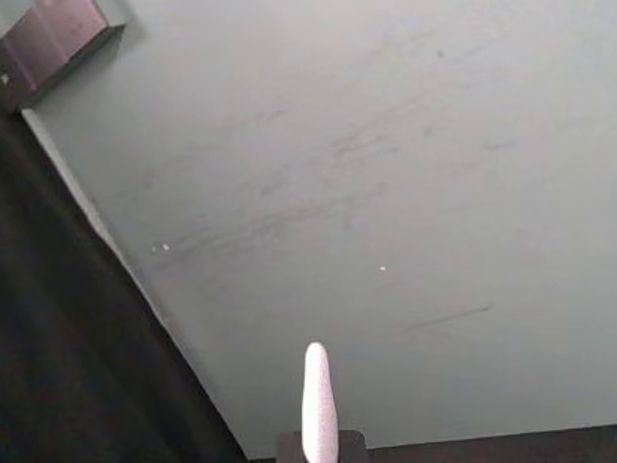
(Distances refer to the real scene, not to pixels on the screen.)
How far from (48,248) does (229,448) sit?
452mm

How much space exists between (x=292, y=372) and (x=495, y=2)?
0.590 metres

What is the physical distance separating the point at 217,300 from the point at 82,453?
328mm

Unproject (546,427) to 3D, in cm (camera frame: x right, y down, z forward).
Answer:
(30.4, 25.3, 76.8)

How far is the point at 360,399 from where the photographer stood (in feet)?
2.882

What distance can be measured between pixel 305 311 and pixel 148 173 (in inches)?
12.14

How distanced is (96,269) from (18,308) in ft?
0.424

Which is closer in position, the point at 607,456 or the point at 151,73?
the point at 607,456

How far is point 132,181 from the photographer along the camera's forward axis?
0.887 meters

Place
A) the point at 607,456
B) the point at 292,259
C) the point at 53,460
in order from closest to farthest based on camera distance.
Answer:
the point at 607,456 → the point at 292,259 → the point at 53,460

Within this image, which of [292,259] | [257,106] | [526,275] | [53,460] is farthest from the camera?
[53,460]

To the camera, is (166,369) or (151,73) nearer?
(151,73)

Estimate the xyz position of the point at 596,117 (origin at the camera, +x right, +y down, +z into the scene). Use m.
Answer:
(0.286, -0.114, 0.596)

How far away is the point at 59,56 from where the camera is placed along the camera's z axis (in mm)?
792

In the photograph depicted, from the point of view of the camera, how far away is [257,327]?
902 mm

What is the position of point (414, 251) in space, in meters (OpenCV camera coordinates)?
(0.131, 0.025, 0.739)

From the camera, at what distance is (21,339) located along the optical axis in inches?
34.83

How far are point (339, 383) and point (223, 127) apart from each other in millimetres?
411

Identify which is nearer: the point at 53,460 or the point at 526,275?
the point at 526,275

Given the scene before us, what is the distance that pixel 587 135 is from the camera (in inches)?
23.84

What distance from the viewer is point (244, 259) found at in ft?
2.815

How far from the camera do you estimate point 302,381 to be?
897 mm

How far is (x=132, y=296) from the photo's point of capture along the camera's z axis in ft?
3.066
